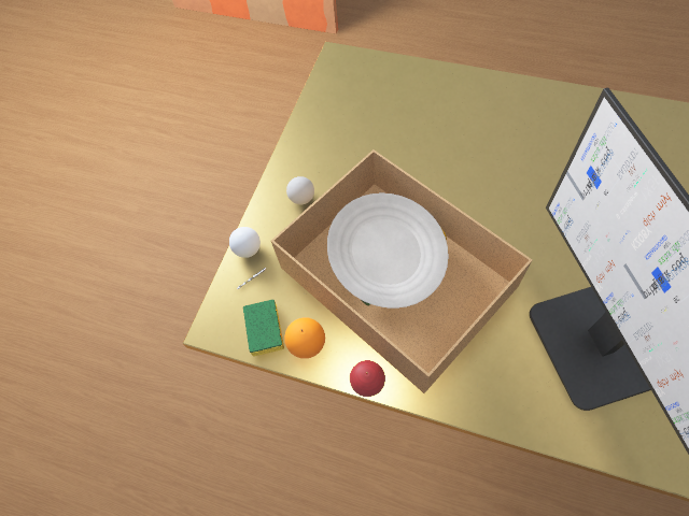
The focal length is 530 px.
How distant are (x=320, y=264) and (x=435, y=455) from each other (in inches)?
32.77

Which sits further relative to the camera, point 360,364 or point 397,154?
point 397,154

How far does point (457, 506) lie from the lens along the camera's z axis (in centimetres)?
156.2

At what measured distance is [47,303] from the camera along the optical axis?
196.6cm

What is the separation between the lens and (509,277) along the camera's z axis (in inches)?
42.79

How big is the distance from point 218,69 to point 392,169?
1671mm

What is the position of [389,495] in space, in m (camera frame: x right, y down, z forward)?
(0.133, 0.708, 1.588)

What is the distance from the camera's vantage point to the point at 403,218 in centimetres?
108.5

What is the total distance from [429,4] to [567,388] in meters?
2.183

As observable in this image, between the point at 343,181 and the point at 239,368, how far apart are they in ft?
3.085

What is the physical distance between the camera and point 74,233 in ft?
6.902

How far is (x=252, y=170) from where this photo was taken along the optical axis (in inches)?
86.29

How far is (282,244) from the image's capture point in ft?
3.556

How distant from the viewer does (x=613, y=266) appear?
2.843 ft

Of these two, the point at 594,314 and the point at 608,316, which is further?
the point at 594,314

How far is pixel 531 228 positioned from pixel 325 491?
1.004 metres

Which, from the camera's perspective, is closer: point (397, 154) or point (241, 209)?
point (397, 154)

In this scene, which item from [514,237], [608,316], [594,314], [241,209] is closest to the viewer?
[608,316]

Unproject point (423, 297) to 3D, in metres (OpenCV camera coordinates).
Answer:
(0.151, 0.075, 1.017)

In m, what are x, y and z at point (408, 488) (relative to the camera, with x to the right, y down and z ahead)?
(0.192, 0.691, 1.593)

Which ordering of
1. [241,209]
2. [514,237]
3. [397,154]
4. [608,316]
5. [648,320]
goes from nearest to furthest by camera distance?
[648,320]
[608,316]
[514,237]
[397,154]
[241,209]

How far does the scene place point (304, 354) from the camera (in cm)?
100.7

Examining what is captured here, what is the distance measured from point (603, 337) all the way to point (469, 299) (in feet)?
0.829
